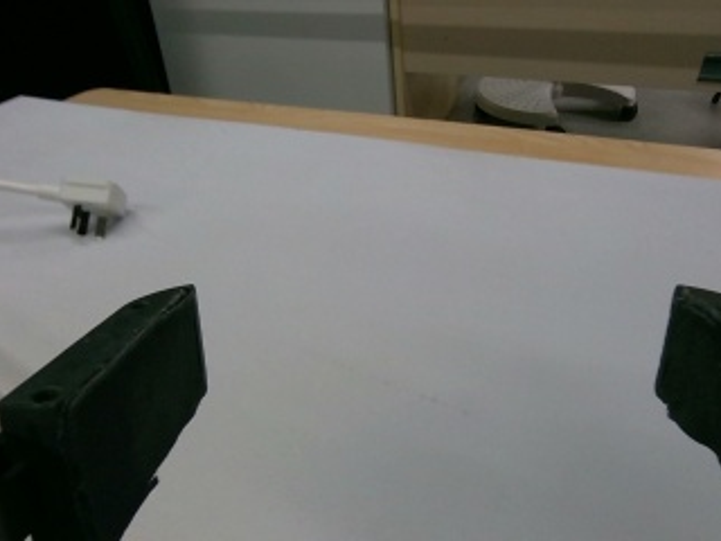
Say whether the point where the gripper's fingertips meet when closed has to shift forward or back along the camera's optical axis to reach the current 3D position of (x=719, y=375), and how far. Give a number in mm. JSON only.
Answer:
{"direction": "back", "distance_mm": 37}

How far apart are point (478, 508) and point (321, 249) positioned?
0.179 metres

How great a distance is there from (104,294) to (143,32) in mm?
1372

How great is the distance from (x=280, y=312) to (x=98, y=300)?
0.366 feet

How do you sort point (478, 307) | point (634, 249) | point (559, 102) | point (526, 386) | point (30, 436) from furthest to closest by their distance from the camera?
point (559, 102) > point (634, 249) > point (478, 307) > point (526, 386) > point (30, 436)

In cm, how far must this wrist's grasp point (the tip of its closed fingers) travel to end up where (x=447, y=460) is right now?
10.3

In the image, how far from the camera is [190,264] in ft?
1.007

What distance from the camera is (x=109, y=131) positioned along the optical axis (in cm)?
49.9

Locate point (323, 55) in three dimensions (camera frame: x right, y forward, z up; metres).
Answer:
(-0.110, 1.475, 0.647)

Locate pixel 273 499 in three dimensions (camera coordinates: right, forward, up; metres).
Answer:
(-0.032, 0.184, -0.086)

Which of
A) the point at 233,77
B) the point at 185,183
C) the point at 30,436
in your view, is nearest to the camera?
the point at 30,436

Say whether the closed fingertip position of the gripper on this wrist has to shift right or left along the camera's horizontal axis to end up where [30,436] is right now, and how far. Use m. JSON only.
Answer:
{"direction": "left", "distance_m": 0.053}

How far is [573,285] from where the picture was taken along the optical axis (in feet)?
0.837

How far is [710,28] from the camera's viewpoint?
42.63 inches

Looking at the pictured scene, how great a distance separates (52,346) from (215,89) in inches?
62.48

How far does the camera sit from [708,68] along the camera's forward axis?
3.648 ft

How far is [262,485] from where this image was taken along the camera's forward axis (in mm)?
189

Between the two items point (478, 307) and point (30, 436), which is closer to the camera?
point (30, 436)

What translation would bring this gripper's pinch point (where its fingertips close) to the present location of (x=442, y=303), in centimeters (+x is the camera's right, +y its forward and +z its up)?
(2.9, 14.4, -1.1)

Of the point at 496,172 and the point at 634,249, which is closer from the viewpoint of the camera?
the point at 634,249

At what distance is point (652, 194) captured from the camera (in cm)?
31.3

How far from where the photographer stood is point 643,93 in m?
1.824

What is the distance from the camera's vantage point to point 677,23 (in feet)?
3.626

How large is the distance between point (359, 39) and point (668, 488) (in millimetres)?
1455

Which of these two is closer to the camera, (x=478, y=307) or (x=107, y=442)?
(x=107, y=442)

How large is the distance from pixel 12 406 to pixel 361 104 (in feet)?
5.135

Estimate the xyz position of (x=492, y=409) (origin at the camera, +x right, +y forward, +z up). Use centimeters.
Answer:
(5.5, 20.2, -5.8)
